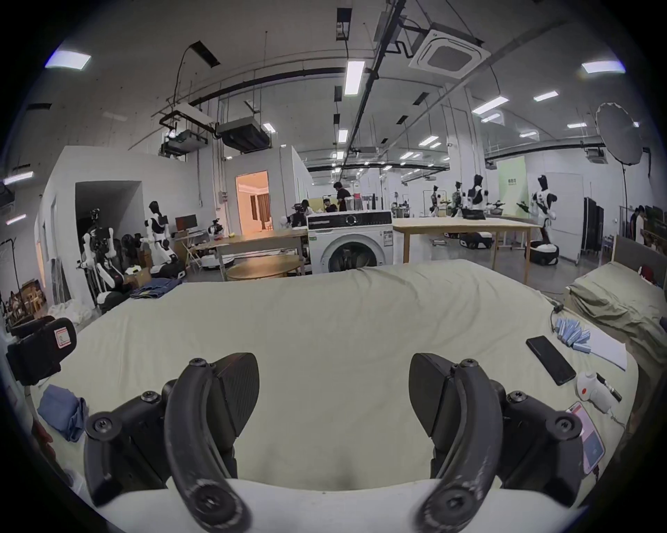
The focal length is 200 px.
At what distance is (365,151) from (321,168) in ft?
6.918

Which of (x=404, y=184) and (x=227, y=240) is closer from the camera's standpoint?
(x=227, y=240)

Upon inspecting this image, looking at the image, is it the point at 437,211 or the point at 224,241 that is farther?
the point at 437,211

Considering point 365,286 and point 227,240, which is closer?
point 365,286

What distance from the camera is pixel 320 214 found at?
1.276 m

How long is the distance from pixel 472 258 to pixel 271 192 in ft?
18.668

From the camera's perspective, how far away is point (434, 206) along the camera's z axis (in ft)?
18.741

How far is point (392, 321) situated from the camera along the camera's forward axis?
1.645ft

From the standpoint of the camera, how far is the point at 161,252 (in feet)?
8.930

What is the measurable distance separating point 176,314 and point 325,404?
0.658 m

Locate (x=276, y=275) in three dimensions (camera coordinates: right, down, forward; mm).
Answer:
(-448, 69, 1509)

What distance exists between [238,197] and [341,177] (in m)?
4.191

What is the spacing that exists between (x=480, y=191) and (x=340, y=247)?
3.628 m

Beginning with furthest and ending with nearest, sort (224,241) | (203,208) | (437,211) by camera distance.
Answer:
(437,211) > (203,208) > (224,241)

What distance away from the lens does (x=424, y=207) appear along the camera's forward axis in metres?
6.563

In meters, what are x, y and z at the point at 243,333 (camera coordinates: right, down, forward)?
(-0.251, 0.185, 0.492)

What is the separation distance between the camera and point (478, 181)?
311.1 cm

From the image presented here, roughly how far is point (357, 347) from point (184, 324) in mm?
557

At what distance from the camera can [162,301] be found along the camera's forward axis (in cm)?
68.9

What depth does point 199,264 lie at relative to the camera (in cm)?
364.9

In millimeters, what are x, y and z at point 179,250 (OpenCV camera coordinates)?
(-3533, -366, 3648)

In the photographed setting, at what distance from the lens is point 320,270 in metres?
1.377

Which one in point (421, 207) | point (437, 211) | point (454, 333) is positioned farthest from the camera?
point (421, 207)
